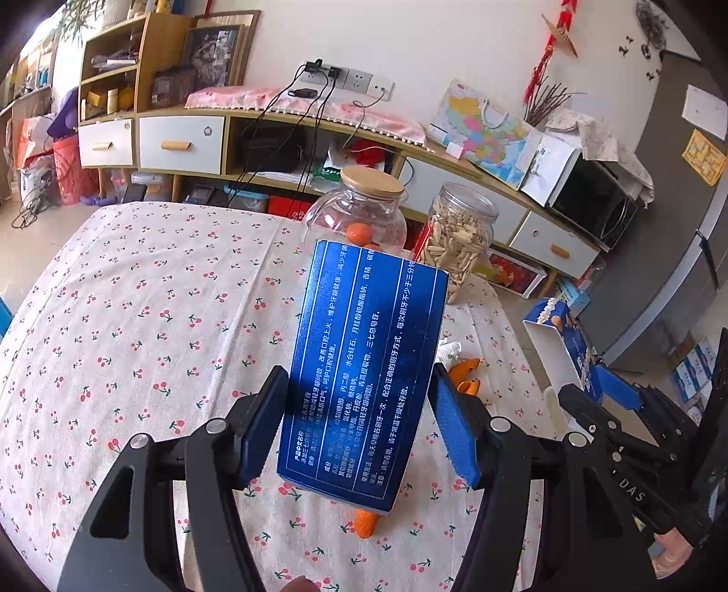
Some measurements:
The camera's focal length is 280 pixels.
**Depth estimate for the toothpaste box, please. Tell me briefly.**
103 millimeters.

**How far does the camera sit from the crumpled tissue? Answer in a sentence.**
The depth is 291 millimeters.

